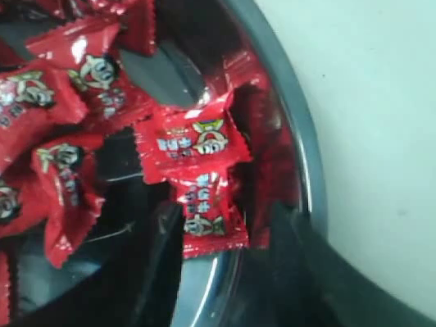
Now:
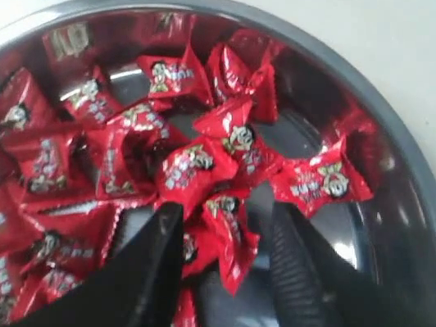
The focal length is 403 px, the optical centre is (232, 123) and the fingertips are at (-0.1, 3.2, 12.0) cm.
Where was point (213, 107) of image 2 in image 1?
[61, 23]
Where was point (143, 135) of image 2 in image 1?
out of view
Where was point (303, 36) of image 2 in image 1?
out of view
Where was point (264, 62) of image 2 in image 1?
out of view
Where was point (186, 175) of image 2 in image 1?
[9, 112]
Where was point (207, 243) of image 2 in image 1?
[37, 198]
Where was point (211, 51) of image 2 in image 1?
out of view
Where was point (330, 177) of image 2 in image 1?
[207, 135]
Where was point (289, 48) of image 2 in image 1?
out of view
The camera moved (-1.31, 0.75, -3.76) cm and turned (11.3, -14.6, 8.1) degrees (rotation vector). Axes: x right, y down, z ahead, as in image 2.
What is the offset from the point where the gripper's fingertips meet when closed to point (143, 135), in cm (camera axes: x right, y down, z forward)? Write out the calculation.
Match in image 1: out of view, so can't triangulate
Depth ~ 17.5 cm
Right of the camera = (x - centre x) * depth / focal length = (143 - 232) * 17.5 / 403 = -3.9 cm
Down from the camera = (y - centre y) * depth / focal length = (135 - 123) * 17.5 / 403 = 0.5 cm
From the fingertips = (right, down, depth) - fingertips = (-3.9, 0.5, 17.5) - (-0.1, 3.2, 12.0) = (-3.8, -2.7, 5.5) cm
Between the fingers? no
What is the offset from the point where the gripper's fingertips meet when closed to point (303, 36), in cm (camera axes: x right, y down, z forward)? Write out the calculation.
Match in image 1: out of view, so can't triangulate
Depth ~ 17.0 cm
Right of the camera = (x - centre x) * depth / focal length = (303 - 232) * 17.0 / 403 = 3.0 cm
Down from the camera = (y - centre y) * depth / focal length = (36 - 123) * 17.0 / 403 = -3.7 cm
From the fingertips = (right, down, depth) - fingertips = (3.0, -3.7, 17.0) - (-0.1, 3.2, 12.0) = (3.1, -6.9, 5.0) cm
Between the fingers? no
